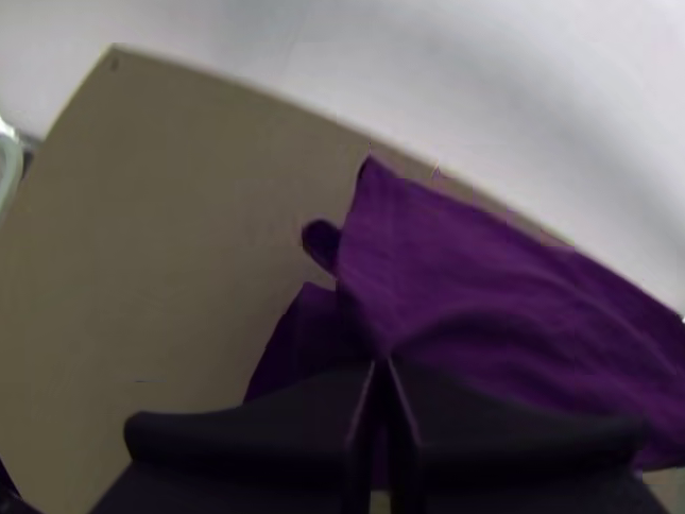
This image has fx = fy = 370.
I'm wondering how far the spot at pixel (x=156, y=58) is from the spot at pixel (x=211, y=49). Report lengths in centimeters. 6.0 cm.
depth of the spot at pixel (x=268, y=456)
Report lengths in centimeters. 3.9 cm.
Along the viewing direction, how far away is the spot at pixel (x=156, y=58)? Report lengths in centimeters. 30.6 cm.
How far is the spot at pixel (x=109, y=33) beyond the spot at pixel (x=520, y=461) as seen from the camera? Report lengths in centimeters. 26.1 cm.
What is the true 3D distance from the spot at pixel (x=276, y=256) to the spot at pixel (x=109, y=33)? Report lengths in centimeters. 33.5 cm.
depth of the spot at pixel (x=283, y=163)
Report lengths in centimeters. 32.5 cm.
